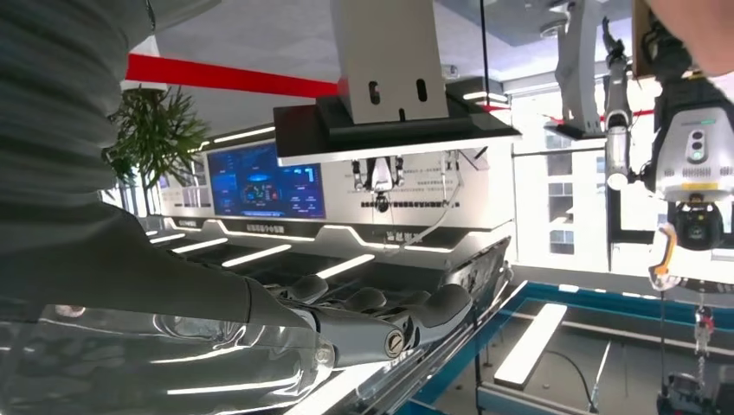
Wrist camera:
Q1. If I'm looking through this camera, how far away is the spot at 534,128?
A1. 4979 mm

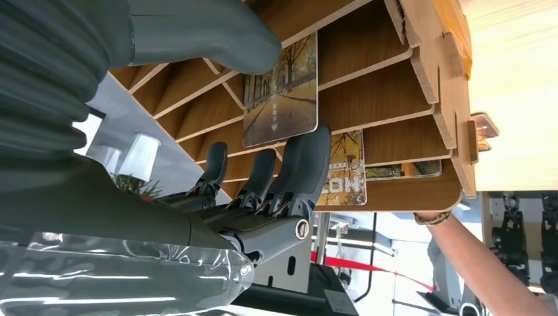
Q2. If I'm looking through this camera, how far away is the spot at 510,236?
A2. 1570 mm

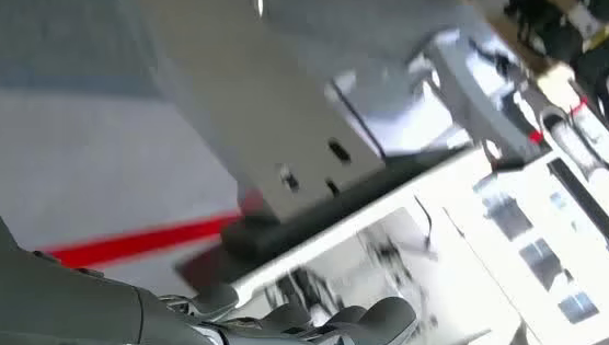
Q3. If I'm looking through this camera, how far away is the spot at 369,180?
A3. 731 mm

